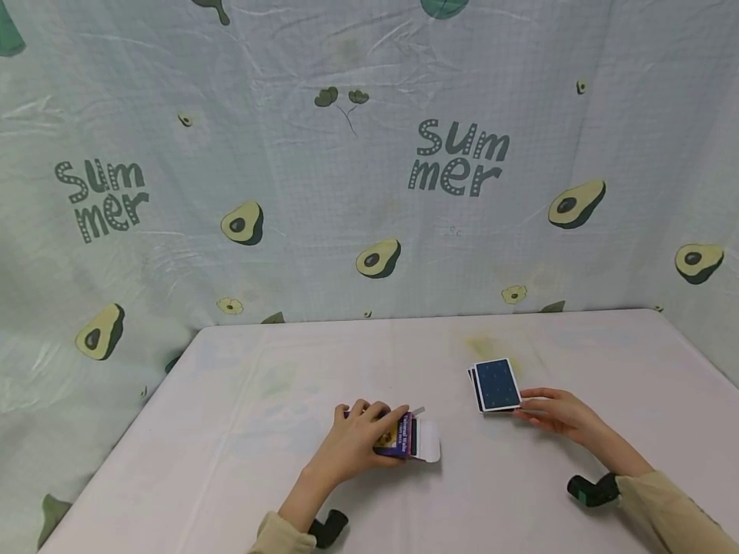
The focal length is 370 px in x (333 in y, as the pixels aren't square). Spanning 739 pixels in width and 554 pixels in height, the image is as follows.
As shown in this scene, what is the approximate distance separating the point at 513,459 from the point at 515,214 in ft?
1.428

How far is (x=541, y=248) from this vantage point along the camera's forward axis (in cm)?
69.4

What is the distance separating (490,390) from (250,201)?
0.543 metres

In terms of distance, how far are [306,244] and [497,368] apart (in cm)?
42.4

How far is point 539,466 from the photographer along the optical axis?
488 mm

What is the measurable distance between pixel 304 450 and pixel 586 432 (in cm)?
39.2

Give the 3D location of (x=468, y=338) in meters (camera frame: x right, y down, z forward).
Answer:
(0.201, 0.138, 0.740)

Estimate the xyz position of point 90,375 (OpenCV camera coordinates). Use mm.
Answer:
(-408, 160, 549)

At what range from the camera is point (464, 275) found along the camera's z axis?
2.409ft

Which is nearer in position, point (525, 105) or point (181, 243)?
point (525, 105)

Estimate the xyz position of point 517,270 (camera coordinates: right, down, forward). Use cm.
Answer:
(29.5, -1.3, 72.5)

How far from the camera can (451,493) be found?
0.477 meters

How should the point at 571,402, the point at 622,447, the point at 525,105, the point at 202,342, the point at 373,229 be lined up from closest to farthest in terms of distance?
the point at 622,447 < the point at 571,402 < the point at 525,105 < the point at 373,229 < the point at 202,342

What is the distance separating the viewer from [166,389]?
2.245 ft

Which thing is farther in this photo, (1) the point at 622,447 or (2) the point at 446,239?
(2) the point at 446,239

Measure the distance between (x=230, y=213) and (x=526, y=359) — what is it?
61.8 centimetres

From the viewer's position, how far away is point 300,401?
637 millimetres

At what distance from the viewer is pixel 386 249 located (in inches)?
28.06

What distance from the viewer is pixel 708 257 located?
23.64 inches

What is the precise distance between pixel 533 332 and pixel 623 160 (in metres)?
0.374

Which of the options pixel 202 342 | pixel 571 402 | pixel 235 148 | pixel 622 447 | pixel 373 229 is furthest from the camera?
pixel 202 342

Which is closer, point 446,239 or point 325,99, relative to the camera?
point 325,99

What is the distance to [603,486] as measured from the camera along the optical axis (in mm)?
427
